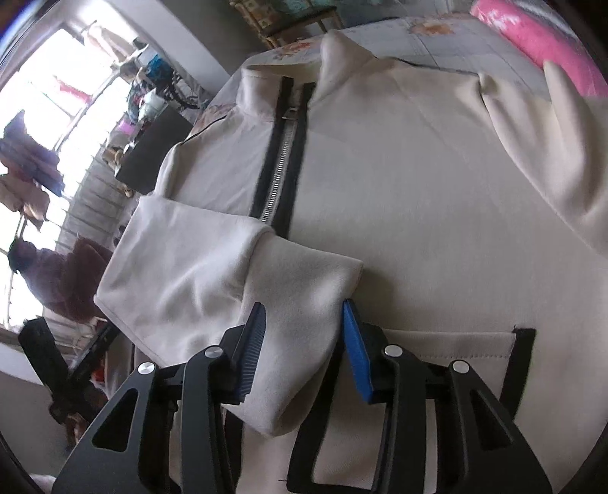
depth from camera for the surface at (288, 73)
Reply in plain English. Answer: 22cm.
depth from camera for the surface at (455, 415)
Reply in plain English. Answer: 5cm.
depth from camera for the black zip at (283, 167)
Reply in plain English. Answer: 19cm.
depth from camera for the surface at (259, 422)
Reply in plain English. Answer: 11cm.
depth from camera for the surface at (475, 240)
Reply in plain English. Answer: 10cm.
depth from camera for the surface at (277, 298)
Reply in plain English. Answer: 14cm.
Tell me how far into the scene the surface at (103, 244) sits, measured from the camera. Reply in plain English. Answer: 169cm from the camera.
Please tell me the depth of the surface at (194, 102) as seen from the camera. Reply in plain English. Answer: It's roughly 152cm from the lens.
